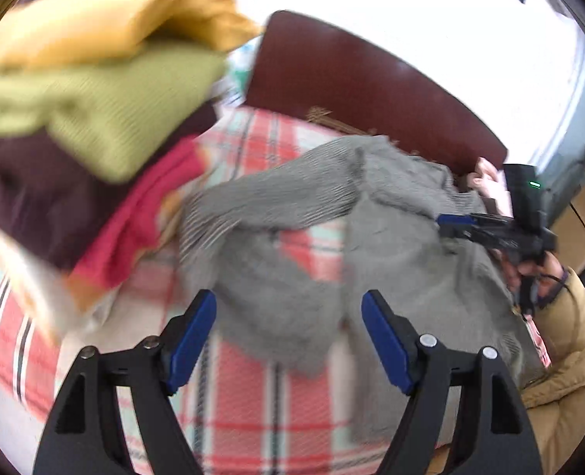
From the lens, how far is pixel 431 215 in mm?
347

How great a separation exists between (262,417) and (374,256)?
197 mm

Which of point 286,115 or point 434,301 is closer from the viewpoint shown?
point 434,301

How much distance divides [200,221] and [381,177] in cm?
28.9

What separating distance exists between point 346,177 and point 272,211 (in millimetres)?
151

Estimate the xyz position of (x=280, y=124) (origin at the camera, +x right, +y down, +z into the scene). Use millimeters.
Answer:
(-23, -222, 430)

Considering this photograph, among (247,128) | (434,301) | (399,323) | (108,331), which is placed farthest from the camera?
(247,128)

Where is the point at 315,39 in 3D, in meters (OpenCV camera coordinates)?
(0.050, -0.418, 0.371)

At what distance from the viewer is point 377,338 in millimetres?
90

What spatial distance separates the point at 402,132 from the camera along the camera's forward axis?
20.41 inches

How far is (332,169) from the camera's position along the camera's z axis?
334mm

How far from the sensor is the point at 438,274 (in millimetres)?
271

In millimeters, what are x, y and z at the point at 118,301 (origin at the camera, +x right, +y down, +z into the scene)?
(-135, 50, 144)

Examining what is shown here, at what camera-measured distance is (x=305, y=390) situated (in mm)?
152

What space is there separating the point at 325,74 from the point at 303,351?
517 mm

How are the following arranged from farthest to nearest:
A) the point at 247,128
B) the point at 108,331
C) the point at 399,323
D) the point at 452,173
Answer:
1. the point at 452,173
2. the point at 247,128
3. the point at 108,331
4. the point at 399,323

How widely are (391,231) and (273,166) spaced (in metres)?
0.181

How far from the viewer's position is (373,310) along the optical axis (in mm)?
99

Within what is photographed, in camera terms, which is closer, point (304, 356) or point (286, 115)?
point (304, 356)

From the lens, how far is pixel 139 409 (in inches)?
1.72

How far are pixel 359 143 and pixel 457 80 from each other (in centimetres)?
40.0

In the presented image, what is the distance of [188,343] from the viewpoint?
76 mm

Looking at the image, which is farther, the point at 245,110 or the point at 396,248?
the point at 245,110
